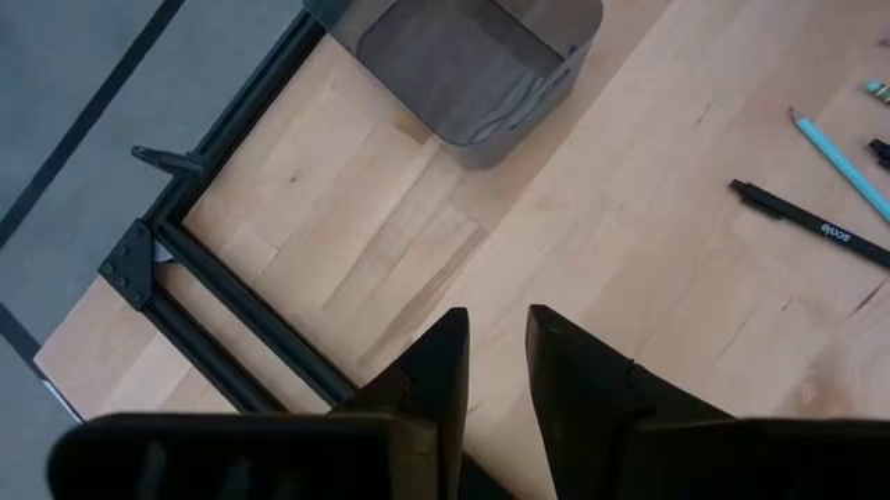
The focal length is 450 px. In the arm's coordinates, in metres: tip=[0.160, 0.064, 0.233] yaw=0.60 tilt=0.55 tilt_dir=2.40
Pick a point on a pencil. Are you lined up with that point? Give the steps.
Pencil: at (821, 140)
Spot straight below the gripper: (508, 338)
Gap right in the picture ≈ 0.229 m
Gap up in the picture ≈ 0.139 m
Picture right, in the arm's axes = (cos(yaw), sin(yaw)) = (cos(0.60), sin(0.60)) = (0.825, 0.565)
Picture up, in the arm's axes = (-sin(yaw), cos(yaw)) = (-0.565, 0.825)
Move = gap right · picture right + gap up · picture up = 0.229 · (0.825, 0.565) + 0.139 · (-0.565, 0.825) = (0.110, 0.244) m
Target = tip + move = (0.160, 0.064) + (0.110, 0.244) = (0.270, 0.308) m
Distance to move = √(0.110² + 0.244²) = 0.268 m
Lined up (within 0.02 m)? 0.268 ≥ 0.02, so no
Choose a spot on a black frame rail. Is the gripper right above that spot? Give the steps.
Black frame rail: at (128, 268)
Spot straight below the gripper: (508, 338)
Gap right in the picture ≈ -0.327 m
Gap up in the picture ≈ 0.060 m
Picture right, in the arm's axes = (cos(yaw), sin(yaw)) = (cos(0.60), sin(0.60)) = (0.825, 0.565)
Picture up, in the arm's axes = (-sin(yaw), cos(yaw)) = (-0.565, 0.825)
Move = gap right · picture right + gap up · picture up = -0.327 · (0.825, 0.565) + 0.060 · (-0.565, 0.825) = (-0.304, -0.135) m
Target = tip + move = (0.160, 0.064) + (-0.304, -0.135) = (-0.144, -0.071) m
Distance to move = √((-0.304)² + (-0.135)²) = 0.333 m
Lined up (within 0.02 m)? 0.333 ≥ 0.02, so no
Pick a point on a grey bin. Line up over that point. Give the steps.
Grey bin: at (477, 60)
Spot straight below the gripper: (508, 338)
Gap right in the picture ≈ -0.020 m
Gap up in the picture ≈ 0.233 m
Picture right, in the arm's axes = (cos(yaw), sin(yaw)) = (cos(0.60), sin(0.60)) = (0.825, 0.565)
Picture up, in the arm's axes = (-sin(yaw), cos(yaw)) = (-0.565, 0.825)
Move = gap right · picture right + gap up · picture up = -0.020 · (0.825, 0.565) + 0.233 · (-0.565, 0.825) = (-0.148, 0.181) m
Target = tip + move = (0.160, 0.064) + (-0.148, 0.181) = (0.012, 0.245) m
Distance to move = √((-0.148)² + 0.181²) = 0.234 m
Lined up before the move (within 0.02 m)? 0.234 ≥ 0.02, so no
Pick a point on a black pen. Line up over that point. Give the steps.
Black pen: at (758, 199)
Spot straight below the gripper: (508, 338)
Gap right in the picture ≈ 0.182 m
Gap up in the picture ≈ 0.097 m
Picture right, in the arm's axes = (cos(yaw), sin(yaw)) = (cos(0.60), sin(0.60)) = (0.825, 0.565)
Picture up, in the arm's axes = (-sin(yaw), cos(yaw)) = (-0.565, 0.825)
Move = gap right · picture right + gap up · picture up = 0.182 · (0.825, 0.565) + 0.097 · (-0.565, 0.825) = (0.095, 0.183) m
Target = tip + move = (0.160, 0.064) + (0.095, 0.183) = (0.255, 0.247) m
Distance to move = √(0.095² + 0.183²) = 0.206 m
Lined up before the move (within 0.02 m)? 0.206 ≥ 0.02, so no
